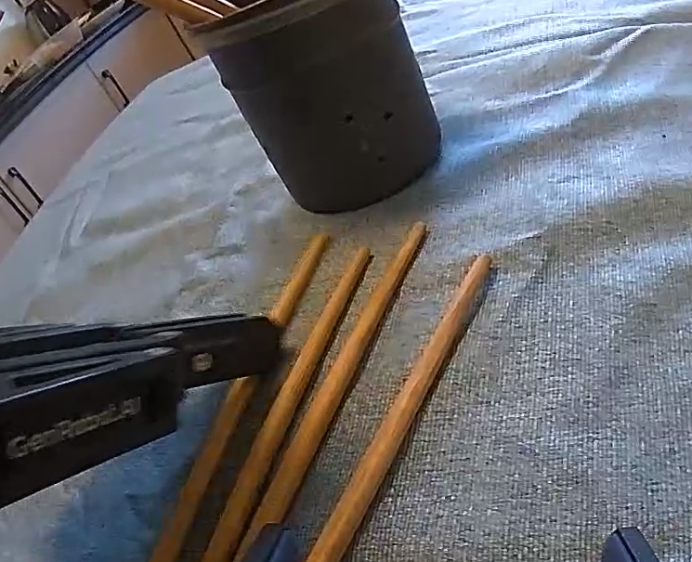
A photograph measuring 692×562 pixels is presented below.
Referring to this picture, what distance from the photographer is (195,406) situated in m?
0.200

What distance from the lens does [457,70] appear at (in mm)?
302

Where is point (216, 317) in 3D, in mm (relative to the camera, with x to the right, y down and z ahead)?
(-43, 11, 186)

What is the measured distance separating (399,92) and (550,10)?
7.42 inches

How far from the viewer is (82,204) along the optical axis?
430 millimetres

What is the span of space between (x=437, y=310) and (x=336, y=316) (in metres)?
0.036

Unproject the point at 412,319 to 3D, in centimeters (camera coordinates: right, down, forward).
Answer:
(2.2, 1.2, 18.3)

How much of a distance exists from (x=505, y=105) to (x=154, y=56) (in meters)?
1.471

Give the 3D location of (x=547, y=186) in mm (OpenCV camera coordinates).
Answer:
(73, -37, 202)

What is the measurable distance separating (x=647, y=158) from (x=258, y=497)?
7.13 inches

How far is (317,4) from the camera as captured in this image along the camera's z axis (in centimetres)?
18.1

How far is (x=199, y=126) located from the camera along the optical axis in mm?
419

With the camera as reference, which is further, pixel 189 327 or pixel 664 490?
pixel 189 327

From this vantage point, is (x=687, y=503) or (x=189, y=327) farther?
(x=189, y=327)

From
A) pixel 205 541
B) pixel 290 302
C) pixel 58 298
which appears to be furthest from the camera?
pixel 58 298

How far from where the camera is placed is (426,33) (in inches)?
14.41

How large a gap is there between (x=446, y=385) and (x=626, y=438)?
5.4 cm

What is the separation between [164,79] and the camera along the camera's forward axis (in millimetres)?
612

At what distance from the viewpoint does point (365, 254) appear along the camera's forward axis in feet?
0.700

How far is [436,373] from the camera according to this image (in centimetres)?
16.2

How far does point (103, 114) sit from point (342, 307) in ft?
4.348

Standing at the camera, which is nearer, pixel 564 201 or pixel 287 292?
pixel 564 201

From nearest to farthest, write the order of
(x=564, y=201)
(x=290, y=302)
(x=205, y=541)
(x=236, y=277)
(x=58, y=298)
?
1. (x=205, y=541)
2. (x=564, y=201)
3. (x=290, y=302)
4. (x=236, y=277)
5. (x=58, y=298)
